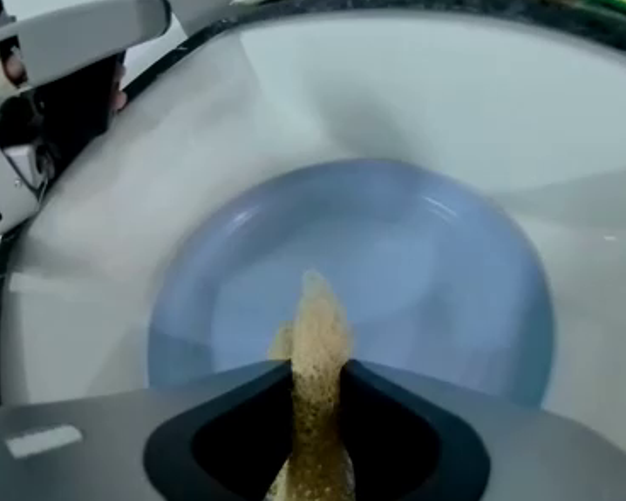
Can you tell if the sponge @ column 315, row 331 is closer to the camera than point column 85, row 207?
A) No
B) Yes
B)

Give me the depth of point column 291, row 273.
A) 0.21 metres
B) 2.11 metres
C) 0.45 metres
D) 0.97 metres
A)

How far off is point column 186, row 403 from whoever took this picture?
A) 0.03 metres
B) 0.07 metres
B)

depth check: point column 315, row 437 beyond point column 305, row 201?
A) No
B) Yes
A)

